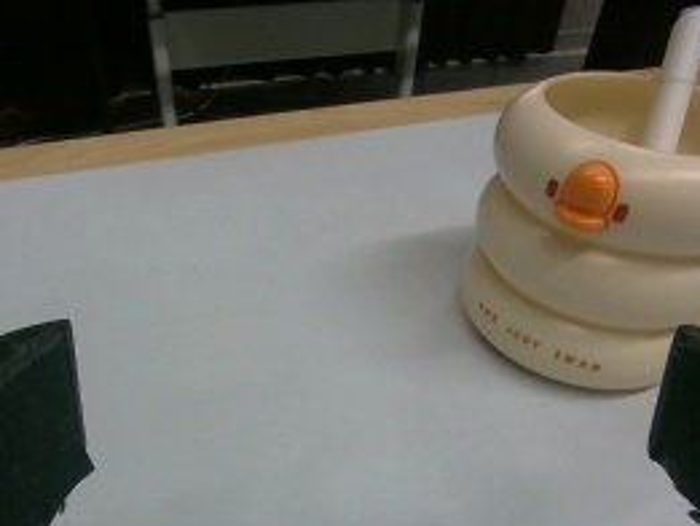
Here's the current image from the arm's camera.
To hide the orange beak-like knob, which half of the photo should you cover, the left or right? right
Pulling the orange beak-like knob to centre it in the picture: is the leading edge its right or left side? left
